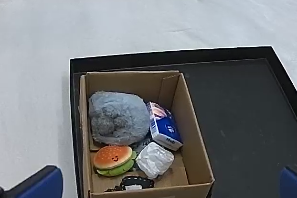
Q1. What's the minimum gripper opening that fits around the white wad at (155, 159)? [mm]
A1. 46 millimetres

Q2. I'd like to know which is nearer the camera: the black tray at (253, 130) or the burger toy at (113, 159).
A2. The burger toy

